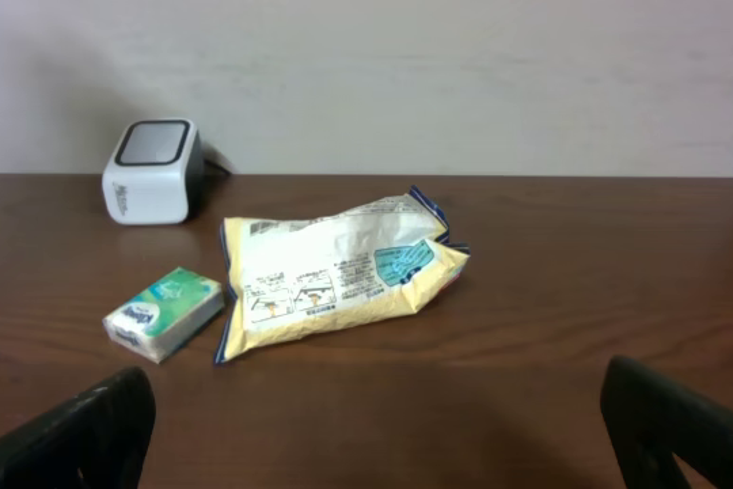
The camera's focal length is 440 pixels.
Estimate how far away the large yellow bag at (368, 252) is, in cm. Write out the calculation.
True span ~ 17.8 cm
Edges: (230, 289), (448, 232)
Span in the image = sqrt((448 - 230)**2 + (289 - 232)**2) = 225 px
Depth = focal length * true span / span in the image = 440 * 17.8 / 225 = 34.8 cm
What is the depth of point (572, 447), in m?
0.26
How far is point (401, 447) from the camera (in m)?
0.26
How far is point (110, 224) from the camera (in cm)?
49.0
